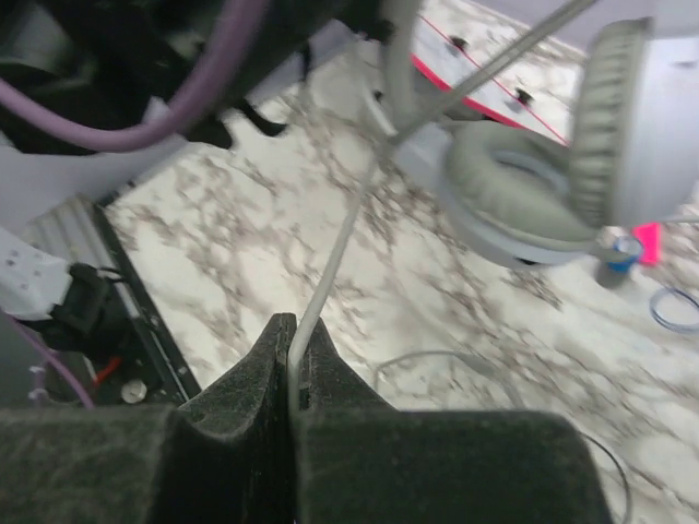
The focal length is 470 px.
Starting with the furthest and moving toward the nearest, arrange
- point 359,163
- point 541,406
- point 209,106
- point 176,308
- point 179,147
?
1. point 179,147
2. point 359,163
3. point 176,308
4. point 541,406
5. point 209,106

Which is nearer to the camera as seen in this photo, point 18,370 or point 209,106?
point 209,106

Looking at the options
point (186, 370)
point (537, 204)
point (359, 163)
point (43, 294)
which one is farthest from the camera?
point (359, 163)

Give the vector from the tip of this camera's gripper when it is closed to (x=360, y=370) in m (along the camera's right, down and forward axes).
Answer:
(0.027, 0.103, 0.388)

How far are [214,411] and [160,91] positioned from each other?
17.1 centimetres

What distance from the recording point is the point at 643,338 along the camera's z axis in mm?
508

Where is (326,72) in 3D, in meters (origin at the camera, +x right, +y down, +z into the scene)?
(-0.041, -0.321, 0.802)

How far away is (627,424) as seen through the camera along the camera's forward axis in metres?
0.471

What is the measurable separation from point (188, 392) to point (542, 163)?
460 mm

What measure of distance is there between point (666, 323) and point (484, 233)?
0.348m

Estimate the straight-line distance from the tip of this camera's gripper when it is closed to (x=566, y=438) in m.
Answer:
0.119

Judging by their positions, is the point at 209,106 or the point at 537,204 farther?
the point at 537,204

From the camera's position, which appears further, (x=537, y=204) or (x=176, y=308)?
(x=176, y=308)

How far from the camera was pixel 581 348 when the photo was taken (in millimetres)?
512

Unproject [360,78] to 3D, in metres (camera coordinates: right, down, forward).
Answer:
(0.018, -0.301, 0.778)

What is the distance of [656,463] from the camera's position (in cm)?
45.1

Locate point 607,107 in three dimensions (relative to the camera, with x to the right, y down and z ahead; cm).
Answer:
(12.8, -7.7, 24.3)

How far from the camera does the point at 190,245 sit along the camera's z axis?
0.664 meters

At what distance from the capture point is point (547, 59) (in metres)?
0.735

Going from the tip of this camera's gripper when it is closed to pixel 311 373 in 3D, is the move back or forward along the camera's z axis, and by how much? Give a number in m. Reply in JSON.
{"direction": "back", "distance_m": 0.055}

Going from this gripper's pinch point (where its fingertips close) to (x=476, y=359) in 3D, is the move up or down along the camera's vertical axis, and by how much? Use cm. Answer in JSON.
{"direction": "down", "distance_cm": 8.6}

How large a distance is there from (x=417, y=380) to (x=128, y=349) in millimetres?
364

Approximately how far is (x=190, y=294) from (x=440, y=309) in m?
0.325

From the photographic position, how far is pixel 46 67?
18.8 cm

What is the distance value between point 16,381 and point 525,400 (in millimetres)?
629

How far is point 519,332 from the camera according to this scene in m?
0.531

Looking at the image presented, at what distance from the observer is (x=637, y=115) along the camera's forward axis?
23.3cm
